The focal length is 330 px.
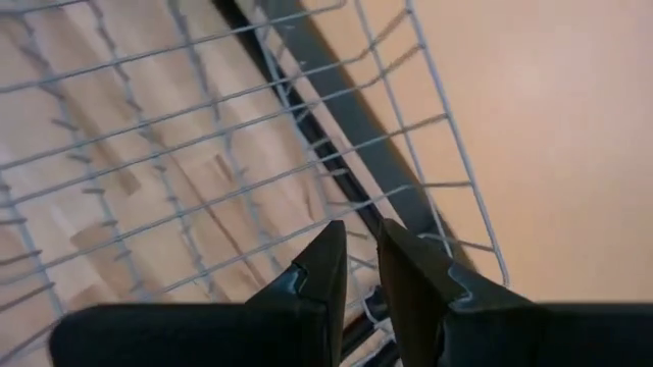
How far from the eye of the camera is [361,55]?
1.454ft

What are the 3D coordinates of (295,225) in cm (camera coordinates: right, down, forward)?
(-3.8, 5.1, 41.2)

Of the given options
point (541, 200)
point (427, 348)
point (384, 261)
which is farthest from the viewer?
point (541, 200)

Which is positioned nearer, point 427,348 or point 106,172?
point 427,348

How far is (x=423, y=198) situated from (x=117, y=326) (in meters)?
0.459

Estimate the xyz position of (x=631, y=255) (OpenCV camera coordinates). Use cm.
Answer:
(52.7, 12.3, 57.1)

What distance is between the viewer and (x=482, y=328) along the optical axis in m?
0.048

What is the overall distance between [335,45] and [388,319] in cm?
36.3

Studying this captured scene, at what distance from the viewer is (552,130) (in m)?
0.533

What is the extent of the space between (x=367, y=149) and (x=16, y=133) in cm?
38.6

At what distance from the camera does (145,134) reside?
0.370 metres

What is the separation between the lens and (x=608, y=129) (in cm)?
56.7

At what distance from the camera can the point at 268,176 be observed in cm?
40.6

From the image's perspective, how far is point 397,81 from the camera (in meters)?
0.461

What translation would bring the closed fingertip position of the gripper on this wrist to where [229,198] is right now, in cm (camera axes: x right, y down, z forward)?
(-12.4, -0.2, 28.1)

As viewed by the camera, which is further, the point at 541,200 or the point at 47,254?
the point at 541,200

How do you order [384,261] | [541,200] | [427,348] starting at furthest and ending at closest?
[541,200] > [384,261] > [427,348]

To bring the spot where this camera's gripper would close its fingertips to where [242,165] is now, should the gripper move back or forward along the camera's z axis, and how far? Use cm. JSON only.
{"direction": "forward", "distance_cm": 28.8}

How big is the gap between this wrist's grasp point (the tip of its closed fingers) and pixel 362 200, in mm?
322

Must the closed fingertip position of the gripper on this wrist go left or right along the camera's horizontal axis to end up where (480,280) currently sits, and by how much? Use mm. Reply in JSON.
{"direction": "right", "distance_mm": 20}

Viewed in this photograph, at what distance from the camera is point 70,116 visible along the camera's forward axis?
0.350m

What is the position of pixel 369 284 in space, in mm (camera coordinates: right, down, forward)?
(57, 131, 434)

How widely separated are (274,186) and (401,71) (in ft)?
0.776

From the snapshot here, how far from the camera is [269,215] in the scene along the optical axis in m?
0.404

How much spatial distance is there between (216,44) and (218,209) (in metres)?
0.195

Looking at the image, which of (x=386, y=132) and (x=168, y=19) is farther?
(x=386, y=132)

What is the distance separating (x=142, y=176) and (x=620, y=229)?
0.742 m
